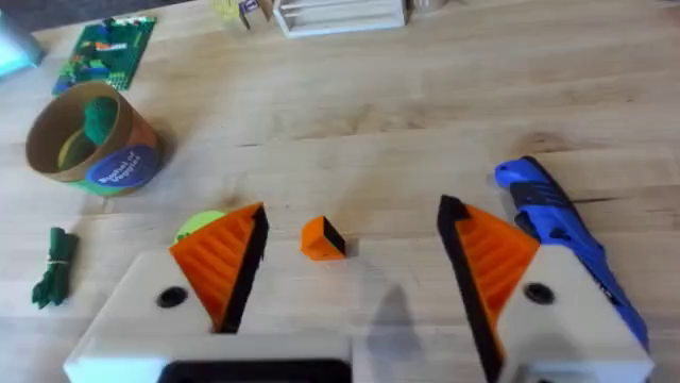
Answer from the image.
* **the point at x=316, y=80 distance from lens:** 56.6 cm.
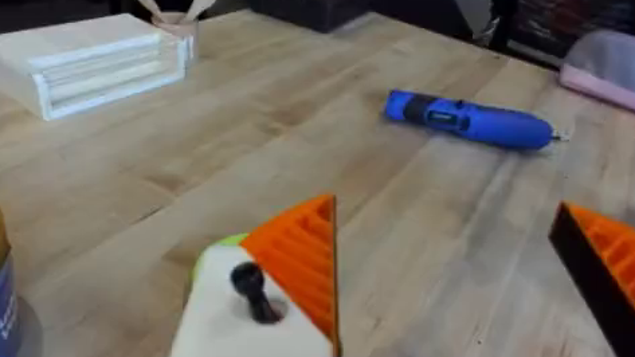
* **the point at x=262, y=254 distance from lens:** 12.6 cm.
